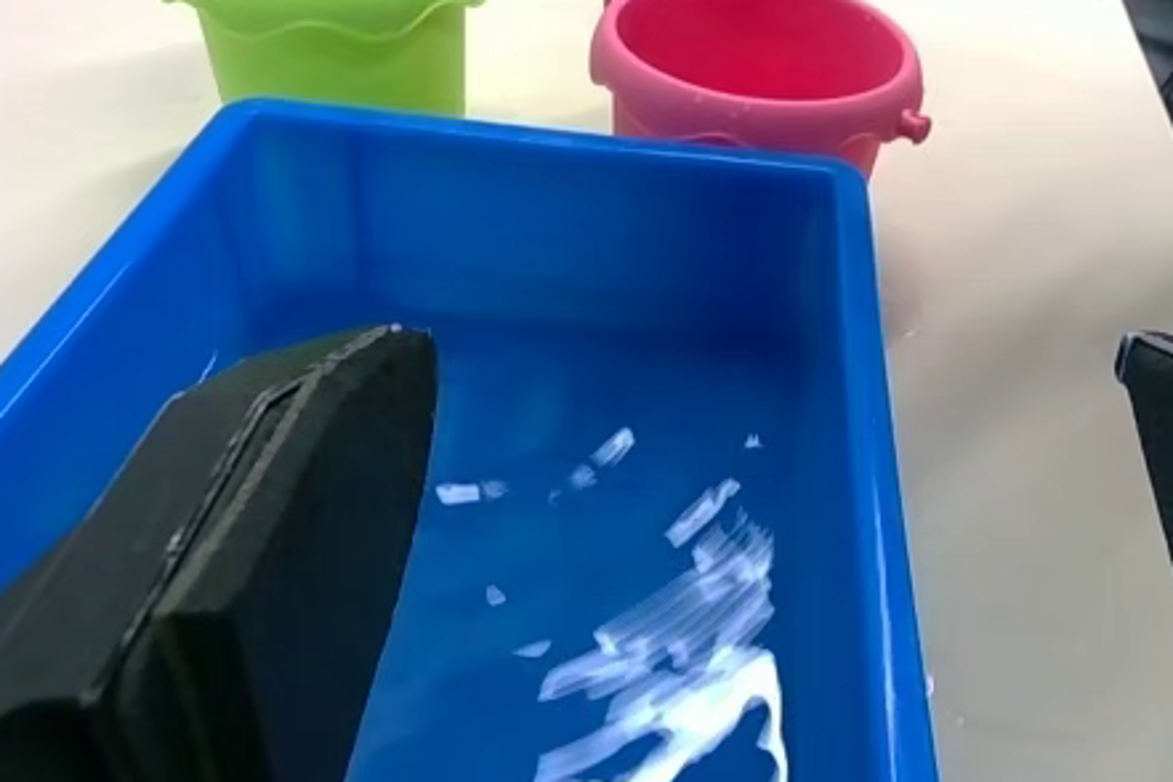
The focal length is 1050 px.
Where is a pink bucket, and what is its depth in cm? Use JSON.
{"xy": [732, 59], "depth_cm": 40.1}
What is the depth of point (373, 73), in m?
0.369
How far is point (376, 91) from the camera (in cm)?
37.4
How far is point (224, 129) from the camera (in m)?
0.294
